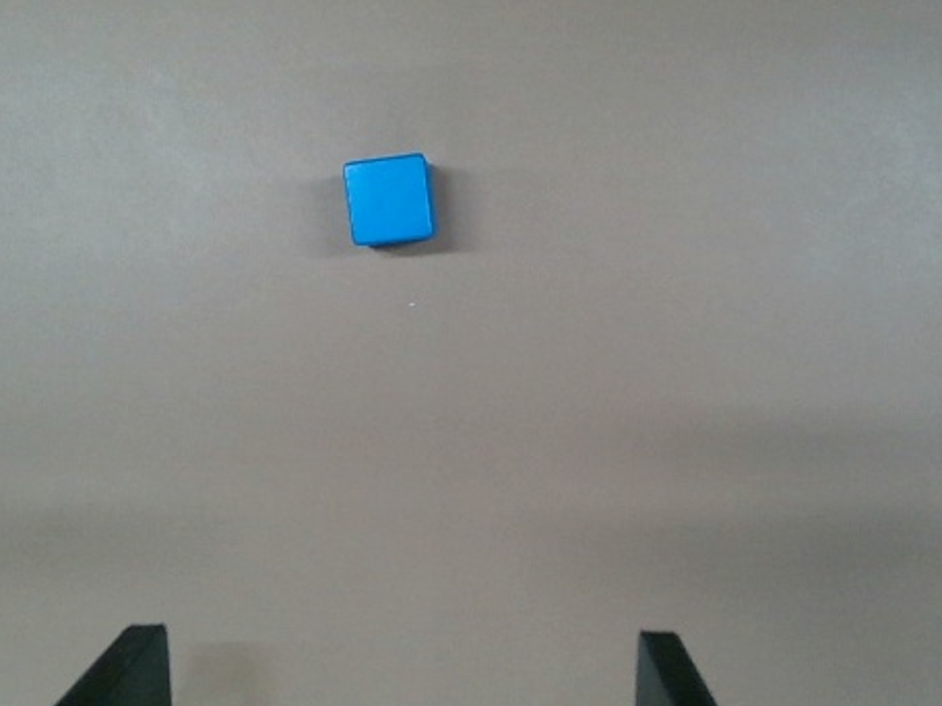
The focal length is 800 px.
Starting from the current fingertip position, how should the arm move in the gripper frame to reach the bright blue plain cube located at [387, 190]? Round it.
left by 3 cm, up by 12 cm, forward by 33 cm
